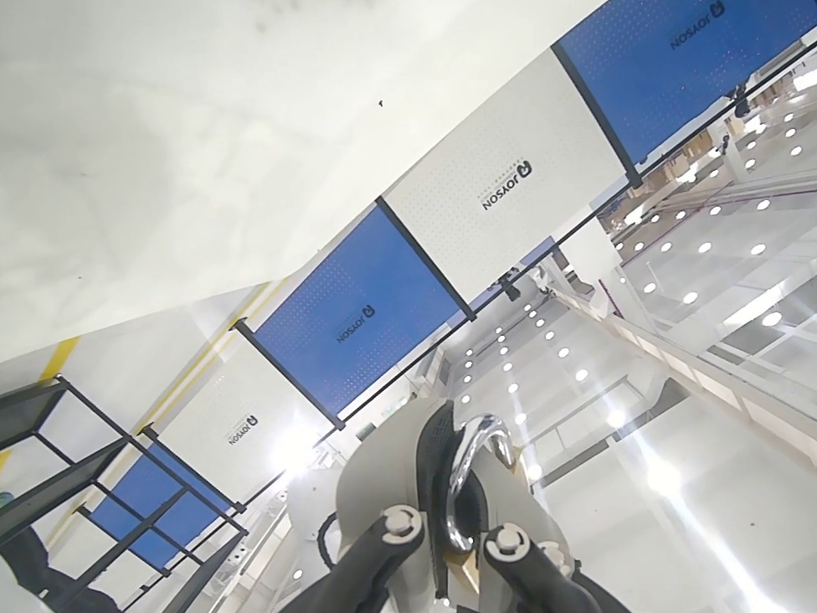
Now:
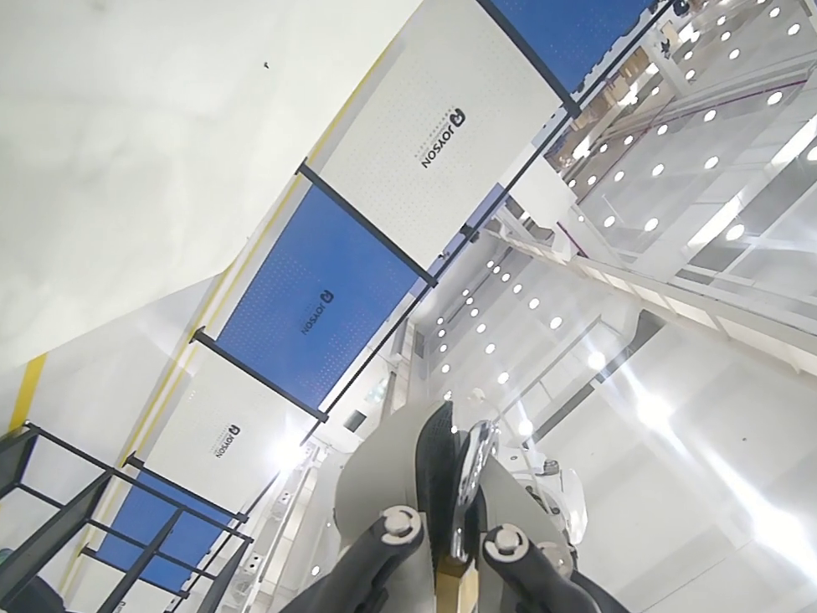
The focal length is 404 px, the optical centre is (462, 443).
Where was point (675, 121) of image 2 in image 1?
[728, 205]
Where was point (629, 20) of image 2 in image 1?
[702, 105]
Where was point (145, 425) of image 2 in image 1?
[168, 400]
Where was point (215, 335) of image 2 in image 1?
[255, 327]
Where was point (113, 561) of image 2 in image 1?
[106, 526]
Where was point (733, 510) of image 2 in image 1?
[731, 594]
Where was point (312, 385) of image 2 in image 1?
[336, 392]
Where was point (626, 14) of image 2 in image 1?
[700, 100]
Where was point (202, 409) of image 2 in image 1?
[226, 395]
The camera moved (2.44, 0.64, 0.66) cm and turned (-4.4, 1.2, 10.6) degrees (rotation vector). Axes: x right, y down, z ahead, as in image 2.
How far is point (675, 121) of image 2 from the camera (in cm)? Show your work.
Same point in image 1: (728, 205)
Lens distortion: too large to triangulate
Depth ≈ 950.7 cm
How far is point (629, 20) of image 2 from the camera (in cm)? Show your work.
Same point in image 1: (702, 105)
Lens distortion: too large to triangulate
Depth ≈ 228.5 cm
